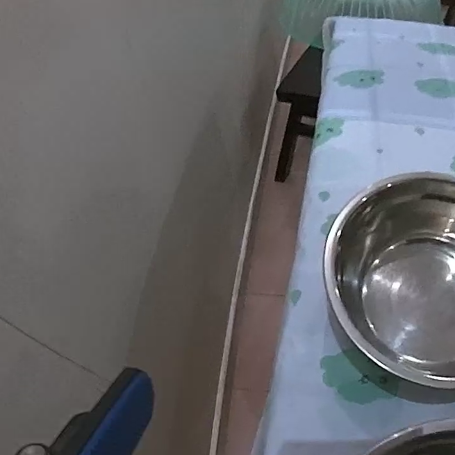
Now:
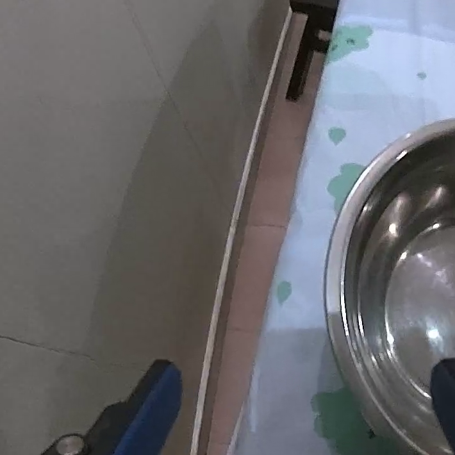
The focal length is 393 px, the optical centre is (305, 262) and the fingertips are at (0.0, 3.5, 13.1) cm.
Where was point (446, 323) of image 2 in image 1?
[406, 307]
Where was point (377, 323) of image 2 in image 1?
[359, 308]
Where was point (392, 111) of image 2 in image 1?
[360, 177]
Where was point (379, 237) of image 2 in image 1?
[355, 256]
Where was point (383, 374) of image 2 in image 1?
[366, 337]
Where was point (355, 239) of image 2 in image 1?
[338, 259]
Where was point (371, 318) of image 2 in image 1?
[354, 302]
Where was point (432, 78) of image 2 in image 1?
[387, 151]
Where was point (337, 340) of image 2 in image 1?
[336, 317]
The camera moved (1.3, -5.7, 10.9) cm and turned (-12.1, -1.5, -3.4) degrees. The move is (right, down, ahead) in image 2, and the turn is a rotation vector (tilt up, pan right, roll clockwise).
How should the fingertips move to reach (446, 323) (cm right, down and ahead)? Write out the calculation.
In image 1: (406, 307)
Lens distortion: small
Without the rotation = (406, 307) rotated by (12.1, 1.5, 3.4) degrees = (416, 230)
Disparity in y = 230 − 323 = -93 px
Pixels from centre = 230 − 262 = -32 px
Depth = (focal length × move down − pixels from centre × move ahead) ÷ disparity = (393 × (-5.7) − (-32) × 10.9) ÷ (-93) = (-2240.1 − (-348.8)) ÷ (-93) = -1891.3 ÷ (-93) = 20.3 cm
Right of the camera ≈ 7.7 cm
Down from the camera ≈ 3.4 cm
From the fingertips = (right, down, depth) − fingertips = (7.7, 3.4, 20.3) − (0.0, 3.5, 13.1) = (7.7, -0.1, 7.2) cm
Between the fingers? no
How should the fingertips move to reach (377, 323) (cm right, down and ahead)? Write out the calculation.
In image 1: (359, 308)
Lens distortion: small
Without the rotation = (359, 308) rotated by (12.1, 1.5, 3.4) degrees = (369, 228)
Disparity in y = 228 − 323 = -95 px
Pixels from centre = 228 − 262 = -34 px
Depth = (focal length × move down − pixels from centre × move ahead) ÷ disparity = (393 × (-5.7) − (-34) × 10.9) ÷ (-95) = (-2240.1 − (-370.6)) ÷ (-95) = -1869.5 ÷ (-95) = 19.7 cm
Right of the camera = (x − centre x) × depth ÷ focal length = (377 − 305) × 19.7 ÷ 393 = 3.6 cm
Down from the camera = (y − centre y) × depth ÷ focal length = (323 − 262) × 19.7 ÷ 393 = 3.1 cm
From the fingertips = (right, down, depth) − fingertips = (3.6, 3.1, 19.7) − (0.0, 3.5, 13.1) = (3.6, -0.4, 6.6) cm
Between the fingers? no
